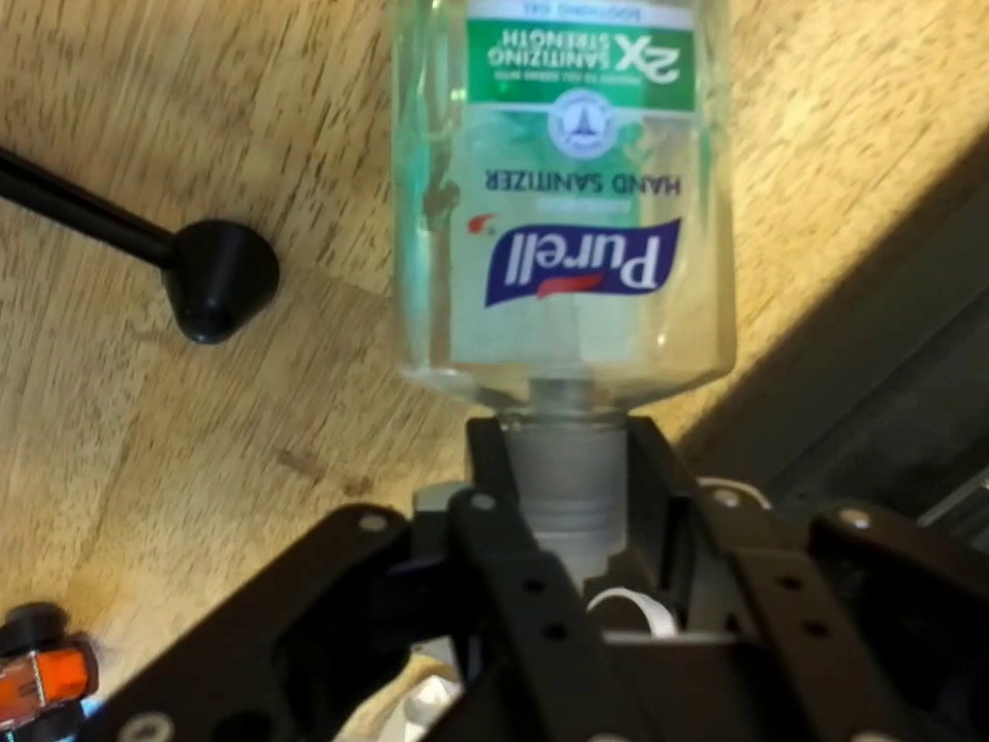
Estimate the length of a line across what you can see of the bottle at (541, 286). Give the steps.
True span ≈ 6.7 cm
Edges: (395, 290), (731, 282)
Span in the image = √((731 − 395)² + (290 − 282)²) = 336 px
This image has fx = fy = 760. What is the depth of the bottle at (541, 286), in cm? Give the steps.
Depth = focal length × true span / span in the image = 760 × 6.7 / 336 = 15.2 cm
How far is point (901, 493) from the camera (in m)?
0.232
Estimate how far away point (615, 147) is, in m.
0.139
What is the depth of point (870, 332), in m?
0.242
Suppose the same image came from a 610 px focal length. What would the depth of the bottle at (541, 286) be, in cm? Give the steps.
Depth = focal length × true span / span in the image = 610 × 6.7 / 336 = 12.2 cm
